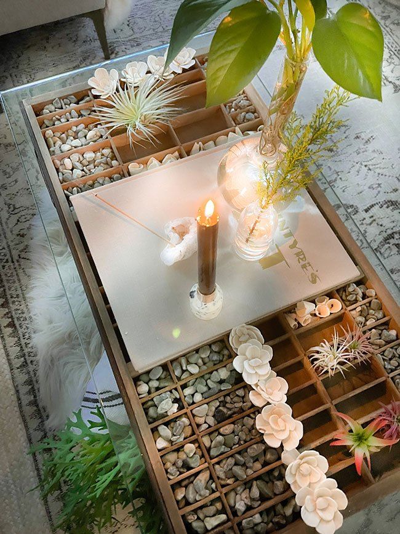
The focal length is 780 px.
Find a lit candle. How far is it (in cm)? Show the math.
Position in the image: (207, 247)
Edges: (205, 294), (208, 201)
Size in pixels = √((208 - 205)² + (294 - 201)²) = 93 px
Actual size ≈ 12.6 cm
Depth = focal length × actual size / size in pixels = 780 × 12.6 / 93 = 105.7 cm
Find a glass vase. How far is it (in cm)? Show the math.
Position in the image: (264, 146)
Edges: (229, 204), (304, 60)
Size in pixels = √((304 - 229)² + (204 - 60)²) = 162 px
Actual size ≈ 26.7 cm
Depth = focal length × actual size / size in pixels = 780 × 26.7 / 162 = 128.6 cm
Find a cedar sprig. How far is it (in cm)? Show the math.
Position in the image: (304, 149)
Edges: (263, 206), (344, 90)
Size in pixels = √((344 - 263)² + (206 - 90)²) = 141 px
Actual size ≈ 21.0 cm
Depth = focal length × actual size / size in pixels = 780 × 21.0 / 141 = 116.2 cm
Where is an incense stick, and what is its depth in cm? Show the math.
Position in the image: (132, 218)
Edges: (95, 194), (171, 243)
Size in pixels = √((171 - 95)² + (243 - 194)²) = 90 px
Actual size ≈ 15.1 cm
Depth = focal length × actual size / size in pixels = 780 × 15.1 / 90 = 130.9 cm
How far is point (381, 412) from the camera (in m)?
1.173
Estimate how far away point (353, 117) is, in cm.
176.7
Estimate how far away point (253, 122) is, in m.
1.408
